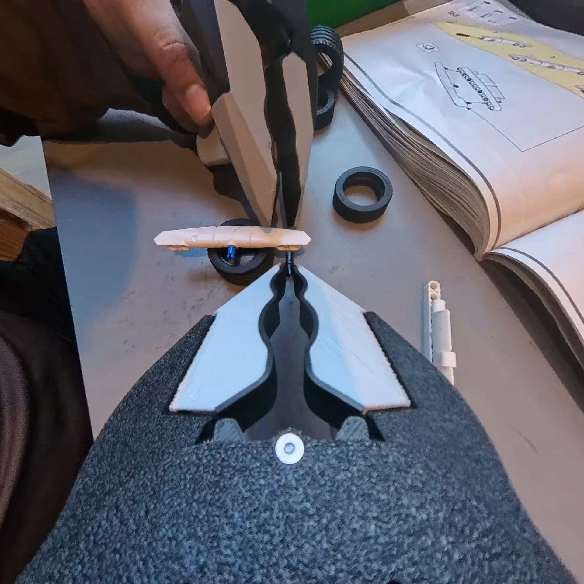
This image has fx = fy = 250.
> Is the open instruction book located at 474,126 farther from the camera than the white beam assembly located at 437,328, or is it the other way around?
The open instruction book.
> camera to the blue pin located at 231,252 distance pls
15.4 cm.
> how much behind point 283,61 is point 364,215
3.9 cm.
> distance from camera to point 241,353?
7.9 cm.
